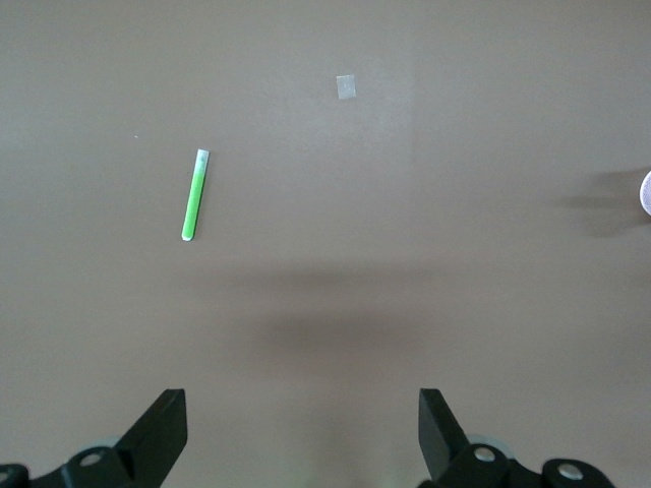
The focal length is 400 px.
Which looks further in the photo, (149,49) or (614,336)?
(614,336)

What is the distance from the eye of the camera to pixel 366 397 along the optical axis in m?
0.608

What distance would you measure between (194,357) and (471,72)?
1.878 ft

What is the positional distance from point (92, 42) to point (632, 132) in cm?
74.5

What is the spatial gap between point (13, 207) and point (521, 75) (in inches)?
29.21

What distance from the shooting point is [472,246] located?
1.853 feet

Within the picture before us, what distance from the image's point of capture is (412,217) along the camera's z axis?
1.837 ft

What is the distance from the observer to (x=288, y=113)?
54.0 cm

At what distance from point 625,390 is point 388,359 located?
1.198 feet

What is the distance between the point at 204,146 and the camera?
551mm

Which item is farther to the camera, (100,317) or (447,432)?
(100,317)

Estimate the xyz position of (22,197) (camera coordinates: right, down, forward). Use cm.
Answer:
(-44.6, -7.4, 57.0)

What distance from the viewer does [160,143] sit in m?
0.552

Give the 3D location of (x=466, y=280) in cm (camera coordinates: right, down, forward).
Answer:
(20.0, 4.6, 57.3)

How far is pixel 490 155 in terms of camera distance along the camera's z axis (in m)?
0.543

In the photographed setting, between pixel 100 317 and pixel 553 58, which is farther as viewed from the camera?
pixel 100 317

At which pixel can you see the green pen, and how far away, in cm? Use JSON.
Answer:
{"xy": [194, 196], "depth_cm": 55.5}

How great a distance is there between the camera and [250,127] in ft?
1.788
